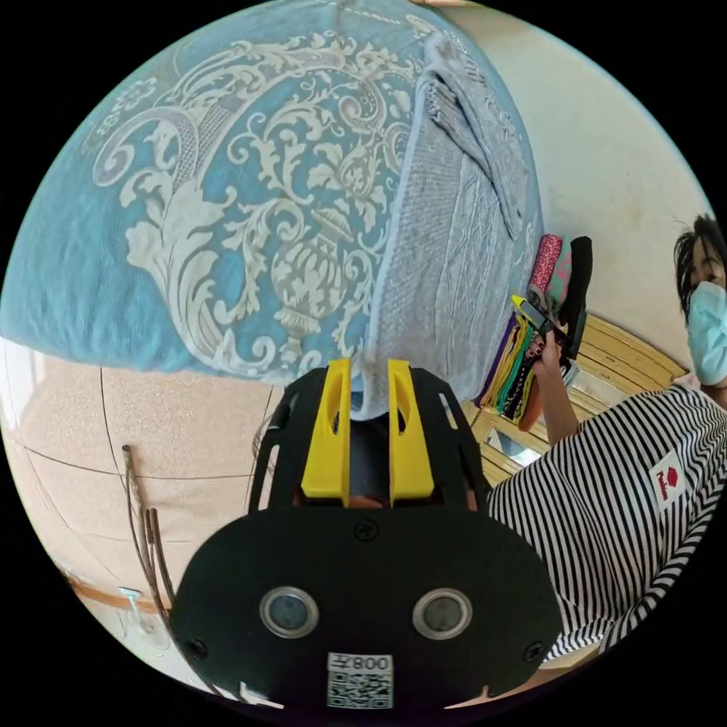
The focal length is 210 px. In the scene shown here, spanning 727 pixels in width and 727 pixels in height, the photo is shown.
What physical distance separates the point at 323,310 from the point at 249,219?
105 millimetres

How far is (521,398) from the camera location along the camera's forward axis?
72.8 centimetres

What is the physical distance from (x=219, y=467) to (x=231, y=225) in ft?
3.809

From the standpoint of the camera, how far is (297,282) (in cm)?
16.8

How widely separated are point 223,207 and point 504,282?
0.647 metres

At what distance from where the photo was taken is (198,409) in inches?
27.27

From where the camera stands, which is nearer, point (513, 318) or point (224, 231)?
point (224, 231)

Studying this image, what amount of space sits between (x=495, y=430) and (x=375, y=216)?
2.129 meters

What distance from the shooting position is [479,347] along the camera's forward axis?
20.63 inches

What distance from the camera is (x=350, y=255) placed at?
0.193 m

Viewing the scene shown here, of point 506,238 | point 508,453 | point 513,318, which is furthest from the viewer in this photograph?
point 508,453

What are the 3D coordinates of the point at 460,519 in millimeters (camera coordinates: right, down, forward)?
(27, 43, 48)

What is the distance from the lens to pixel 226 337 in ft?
0.469

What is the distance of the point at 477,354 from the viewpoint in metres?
0.524

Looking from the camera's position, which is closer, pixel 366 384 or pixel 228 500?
pixel 366 384

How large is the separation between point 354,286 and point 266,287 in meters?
0.093

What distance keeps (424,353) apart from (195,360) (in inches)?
11.40

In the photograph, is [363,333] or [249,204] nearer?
[249,204]

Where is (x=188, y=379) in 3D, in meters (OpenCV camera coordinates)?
(-0.658, 0.038, 0.628)

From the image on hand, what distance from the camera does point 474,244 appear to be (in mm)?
336

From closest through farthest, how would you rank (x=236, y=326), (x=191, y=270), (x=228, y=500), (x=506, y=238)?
1. (x=191, y=270)
2. (x=236, y=326)
3. (x=506, y=238)
4. (x=228, y=500)

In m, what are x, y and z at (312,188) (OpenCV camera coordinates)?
(-0.046, -0.155, 0.140)

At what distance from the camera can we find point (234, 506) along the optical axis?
3.372 feet
